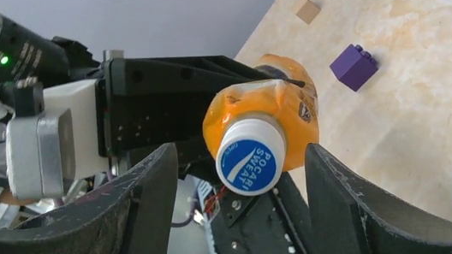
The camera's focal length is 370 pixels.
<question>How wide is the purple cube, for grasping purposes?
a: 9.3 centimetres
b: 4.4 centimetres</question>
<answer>b</answer>
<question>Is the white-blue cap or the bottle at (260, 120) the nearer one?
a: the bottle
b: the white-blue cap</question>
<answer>b</answer>
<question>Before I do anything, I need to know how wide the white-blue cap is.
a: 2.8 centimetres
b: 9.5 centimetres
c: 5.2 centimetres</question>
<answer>a</answer>
